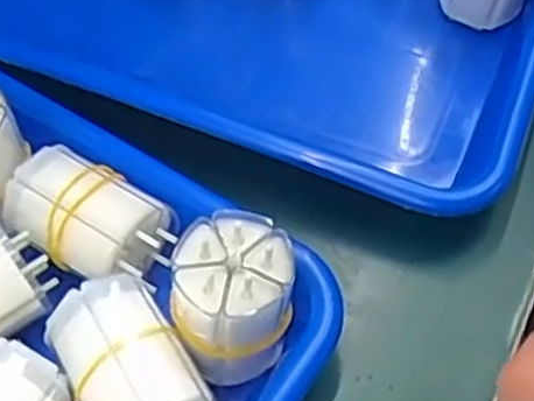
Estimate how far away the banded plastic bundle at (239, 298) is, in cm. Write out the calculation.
Edge pixels: (227, 209), (227, 386)
Physical size ≈ 6.0 cm
Apparent size = 386 − 209 = 177 px
Focal length ≈ 850 px
Depth = focal length × physical size ÷ apparent size = 850 × 6.0 ÷ 177 = 28.8 cm
